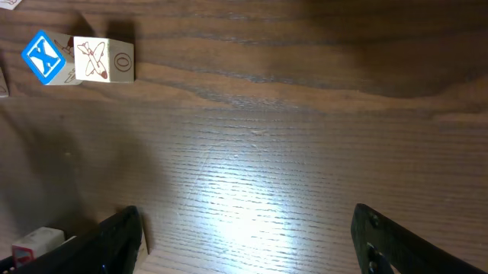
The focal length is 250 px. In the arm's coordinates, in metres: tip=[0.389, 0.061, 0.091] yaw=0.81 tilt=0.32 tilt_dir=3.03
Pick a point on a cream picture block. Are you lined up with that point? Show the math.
Cream picture block: at (104, 54)
Going straight down, the gripper lands at: (267, 158)
Gap right in the picture ≈ -0.112 m
Gap up in the picture ≈ 0.077 m
Picture right, in the arm's axes = (cos(yaw), sin(yaw)) = (cos(0.81), sin(0.81)) = (0.689, 0.724)
Picture up, in the arm's axes = (-sin(yaw), cos(yaw)) = (-0.724, 0.689)
Move = gap right × picture right + gap up × picture up = -0.112 × (0.689, 0.724) + 0.077 × (-0.724, 0.689) = (-0.133, -0.028) m
Goal = tip + move = (0.389, 0.061) + (-0.133, -0.028) = (0.256, 0.033) m
Distance to move = √((-0.133)² + (-0.028)²) = 0.136 m
Lined up (within 0.02 m)? 0.136 ≥ 0.02, so no
